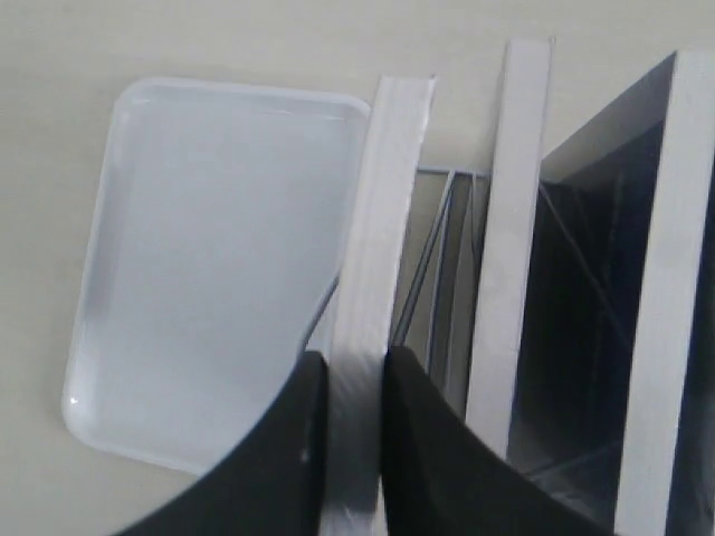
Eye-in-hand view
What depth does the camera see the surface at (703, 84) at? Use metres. 0.133 metres from the camera.
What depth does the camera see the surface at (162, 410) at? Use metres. 0.379 metres from the camera.
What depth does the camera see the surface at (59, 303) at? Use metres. 0.404 metres from the camera.
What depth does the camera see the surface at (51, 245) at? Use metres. 0.408 metres from the camera.
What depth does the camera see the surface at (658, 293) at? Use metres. 0.131 metres from the camera.
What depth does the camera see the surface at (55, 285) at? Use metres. 0.406 metres from the camera.
